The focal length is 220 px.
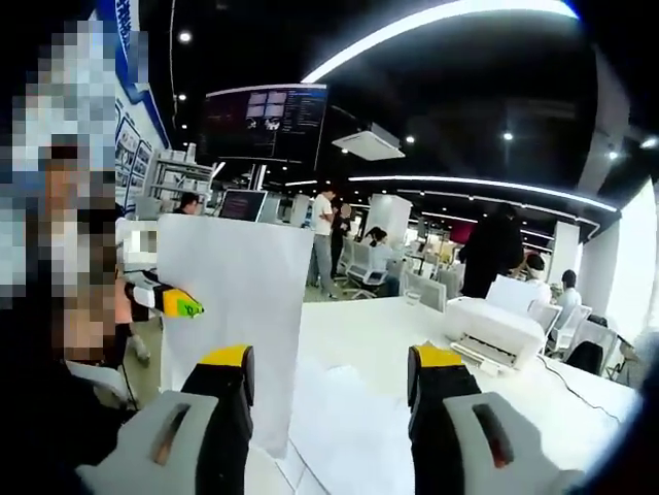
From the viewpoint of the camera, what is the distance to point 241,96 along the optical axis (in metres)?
0.685

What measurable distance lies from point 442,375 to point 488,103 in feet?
9.310

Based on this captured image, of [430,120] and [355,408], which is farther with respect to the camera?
[430,120]

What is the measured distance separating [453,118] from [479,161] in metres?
1.235

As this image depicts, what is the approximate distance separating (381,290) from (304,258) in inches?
131.69

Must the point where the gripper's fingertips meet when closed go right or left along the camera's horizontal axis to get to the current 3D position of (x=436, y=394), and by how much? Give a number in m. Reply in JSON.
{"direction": "right", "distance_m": 0.026}

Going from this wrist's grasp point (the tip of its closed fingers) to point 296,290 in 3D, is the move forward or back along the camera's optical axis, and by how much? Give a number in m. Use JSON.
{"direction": "forward", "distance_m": 0.053}

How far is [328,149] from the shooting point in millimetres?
4122

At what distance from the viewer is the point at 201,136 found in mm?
766

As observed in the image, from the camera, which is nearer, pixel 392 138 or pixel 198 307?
pixel 198 307

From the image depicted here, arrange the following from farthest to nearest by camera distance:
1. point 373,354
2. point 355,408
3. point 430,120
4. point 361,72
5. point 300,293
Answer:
1. point 430,120
2. point 361,72
3. point 373,354
4. point 355,408
5. point 300,293

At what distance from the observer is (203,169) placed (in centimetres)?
384.3

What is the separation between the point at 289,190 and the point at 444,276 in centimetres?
470.6

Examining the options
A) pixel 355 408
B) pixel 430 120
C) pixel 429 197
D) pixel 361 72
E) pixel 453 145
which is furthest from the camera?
pixel 429 197

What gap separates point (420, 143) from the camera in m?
3.064

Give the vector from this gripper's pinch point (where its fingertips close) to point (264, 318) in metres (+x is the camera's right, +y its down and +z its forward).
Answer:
(-0.071, 0.006, 0.055)

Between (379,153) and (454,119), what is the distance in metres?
1.480

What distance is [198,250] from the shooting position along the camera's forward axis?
0.190 meters

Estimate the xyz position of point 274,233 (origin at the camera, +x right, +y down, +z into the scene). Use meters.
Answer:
(-0.048, -0.014, 0.179)

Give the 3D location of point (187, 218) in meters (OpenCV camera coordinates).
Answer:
(-0.151, -0.034, 0.191)

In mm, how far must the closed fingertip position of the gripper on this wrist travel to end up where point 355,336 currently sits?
540

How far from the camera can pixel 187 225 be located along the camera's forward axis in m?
0.191

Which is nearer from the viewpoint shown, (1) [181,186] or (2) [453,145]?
(2) [453,145]

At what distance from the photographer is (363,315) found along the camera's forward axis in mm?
817

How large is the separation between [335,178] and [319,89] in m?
5.145

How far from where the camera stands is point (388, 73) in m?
1.701

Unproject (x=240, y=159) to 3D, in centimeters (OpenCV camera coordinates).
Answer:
(-37.5, -37.9, 78.9)
